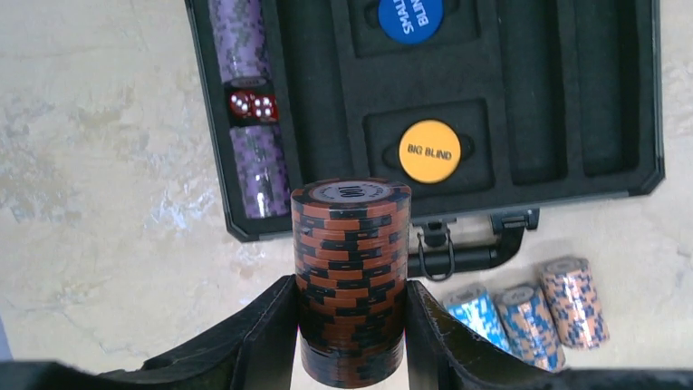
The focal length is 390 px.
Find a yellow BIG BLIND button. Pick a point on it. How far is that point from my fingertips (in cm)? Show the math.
Where the fingertips would meet: pixel (353, 284), depth ~ 14.8 cm
Yellow BIG BLIND button: pixel (430, 145), depth ~ 30.6 cm
Forward = object depth - fingertip depth = 30.6 - 14.8 = 15.8 cm
Right of the fingertips ~ 5.2 cm
Down from the fingertips ~ -8.2 cm
Straight-line distance = sqrt(forward**2 + right**2 + down**2) = sqrt(15.8**2 + 5.2**2 + (-8.2)**2) = 18.5 cm
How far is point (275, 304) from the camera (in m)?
0.110
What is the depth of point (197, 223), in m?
0.373
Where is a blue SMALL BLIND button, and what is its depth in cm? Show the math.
Location: (409, 17)
Opposite edges: (380, 22), (440, 22)
Size in pixels = 440 - 380 = 60 px
True size ~ 4.5 cm
Distance from the camera = focal length * true size / size in pixels = 390 * 4.5 / 60 = 29.2 cm
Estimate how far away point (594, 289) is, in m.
0.317
